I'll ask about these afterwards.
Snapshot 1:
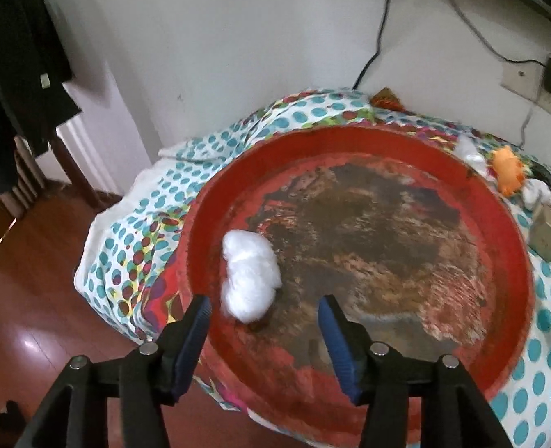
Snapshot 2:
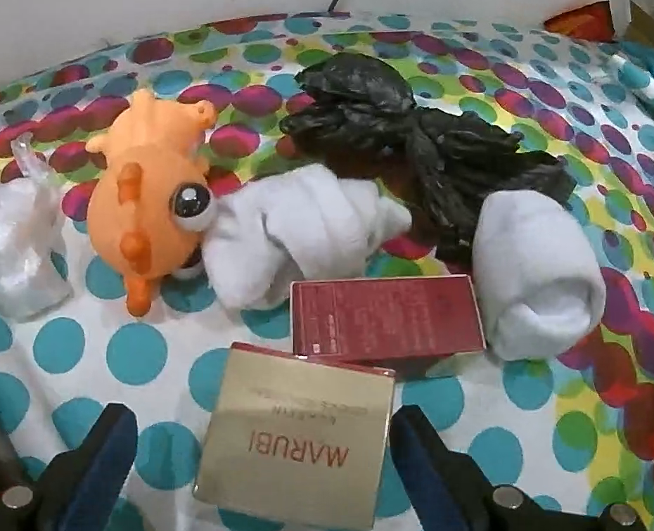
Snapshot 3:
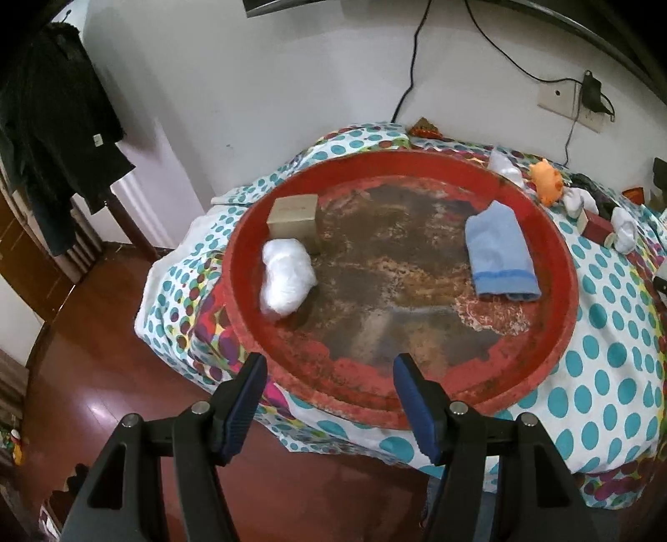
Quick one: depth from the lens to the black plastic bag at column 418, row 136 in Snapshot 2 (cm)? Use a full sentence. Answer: The distance from the camera to the black plastic bag at column 418, row 136 in Snapshot 2 is 17.1 cm.
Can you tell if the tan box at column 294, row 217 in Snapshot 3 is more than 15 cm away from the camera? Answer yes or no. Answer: Yes.
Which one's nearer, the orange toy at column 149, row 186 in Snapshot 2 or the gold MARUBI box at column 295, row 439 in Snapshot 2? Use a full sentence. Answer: Between the orange toy at column 149, row 186 in Snapshot 2 and the gold MARUBI box at column 295, row 439 in Snapshot 2, the one that comes first in depth is the gold MARUBI box.
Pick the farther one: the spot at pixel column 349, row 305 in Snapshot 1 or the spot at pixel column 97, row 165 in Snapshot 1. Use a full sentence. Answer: In terms of distance to the camera, between the spot at pixel column 349, row 305 in Snapshot 1 and the spot at pixel column 97, row 165 in Snapshot 1 the larger belongs to the spot at pixel column 97, row 165 in Snapshot 1.
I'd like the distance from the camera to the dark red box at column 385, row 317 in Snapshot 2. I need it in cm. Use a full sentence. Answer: The depth at the dark red box at column 385, row 317 in Snapshot 2 is 13.4 cm.
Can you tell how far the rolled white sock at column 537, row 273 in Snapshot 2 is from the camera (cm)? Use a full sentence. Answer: The range from the camera to the rolled white sock at column 537, row 273 in Snapshot 2 is 12.1 cm.
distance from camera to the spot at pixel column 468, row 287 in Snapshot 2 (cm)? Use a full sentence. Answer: The image puts the spot at pixel column 468, row 287 in Snapshot 2 at a depth of 14.2 cm.
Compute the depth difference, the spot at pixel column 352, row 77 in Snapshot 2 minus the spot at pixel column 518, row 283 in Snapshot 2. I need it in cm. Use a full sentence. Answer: Depth-wise, the spot at pixel column 352, row 77 in Snapshot 2 exceeds the spot at pixel column 518, row 283 in Snapshot 2 by 4.7 cm.
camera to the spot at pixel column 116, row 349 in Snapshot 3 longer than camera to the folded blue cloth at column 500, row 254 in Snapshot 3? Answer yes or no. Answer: Yes.
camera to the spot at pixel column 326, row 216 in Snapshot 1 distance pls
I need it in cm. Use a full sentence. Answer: By my estimate, the spot at pixel column 326, row 216 in Snapshot 1 is 24.8 cm from the camera.
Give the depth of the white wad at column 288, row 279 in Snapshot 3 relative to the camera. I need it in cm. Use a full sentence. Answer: The range from the camera to the white wad at column 288, row 279 in Snapshot 3 is 18.8 cm.
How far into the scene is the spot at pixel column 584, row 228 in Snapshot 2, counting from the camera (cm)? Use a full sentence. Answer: Along the camera's viewing axis, the spot at pixel column 584, row 228 in Snapshot 2 is 20.1 cm out.
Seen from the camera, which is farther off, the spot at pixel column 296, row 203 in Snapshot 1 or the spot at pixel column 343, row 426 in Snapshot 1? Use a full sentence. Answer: As for the spot at pixel column 296, row 203 in Snapshot 1 and the spot at pixel column 343, row 426 in Snapshot 1, the farther away is the spot at pixel column 296, row 203 in Snapshot 1.
